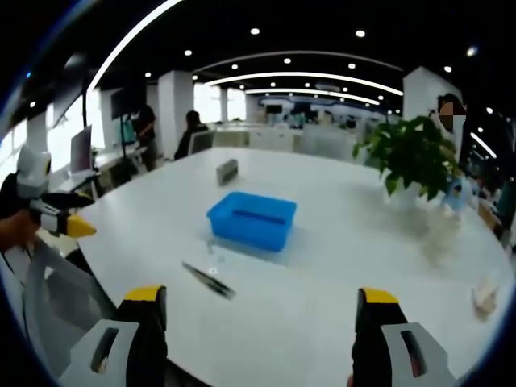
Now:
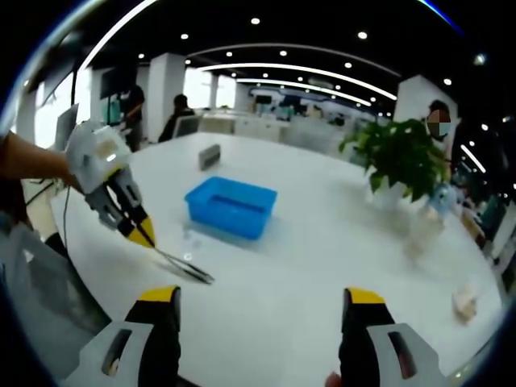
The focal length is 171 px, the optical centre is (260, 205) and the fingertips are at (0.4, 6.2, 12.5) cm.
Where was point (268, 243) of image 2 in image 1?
[291, 253]
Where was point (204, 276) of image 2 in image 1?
[228, 289]
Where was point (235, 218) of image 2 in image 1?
[257, 231]
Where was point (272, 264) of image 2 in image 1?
[295, 274]
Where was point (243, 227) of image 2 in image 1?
[265, 240]
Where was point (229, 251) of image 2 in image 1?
[253, 264]
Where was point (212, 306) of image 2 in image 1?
[236, 317]
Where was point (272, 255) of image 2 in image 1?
[294, 266]
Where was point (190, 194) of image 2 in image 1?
[212, 211]
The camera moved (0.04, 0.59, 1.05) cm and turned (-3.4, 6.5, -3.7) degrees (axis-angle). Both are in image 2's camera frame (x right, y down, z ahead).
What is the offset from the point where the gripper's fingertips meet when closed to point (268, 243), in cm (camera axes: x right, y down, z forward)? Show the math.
In image 1: (291, 253)
Lens distortion: small
With the camera's turn undone = (291, 253) rotated by (3.4, -6.5, 3.7) degrees = (268, 243)
Shift in x = 268 − 268 = 0 px, too small to triangulate
Depth ≈ 31.9 cm
Right of the camera ≈ 1.7 cm
Down from the camera ≈ 7.1 cm
Offset = (right, down, depth) − fingertips = (1.7, 7.1, 31.9) − (0.4, 6.2, 12.5) = (1.3, 0.9, 19.4) cm
If I closed now, would that point be between the fingertips? no
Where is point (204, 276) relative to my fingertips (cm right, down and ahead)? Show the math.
In image 1: (228, 289)
Lens distortion: small
With the camera's turn undone = (228, 289) rotated by (3.4, -6.5, 3.7) degrees = (203, 276)
Shift in x = 203 − 204 = -1 px, too small to triangulate
Depth ≈ 23.7 cm
Right of the camera ≈ -8.6 cm
Down from the camera ≈ 11.0 cm
Offset = (right, down, depth) − fingertips = (-8.6, 11.0, 23.7) − (0.4, 6.2, 12.5) = (-9.0, 4.8, 11.2) cm
If I closed now, would that point be between the fingertips? no
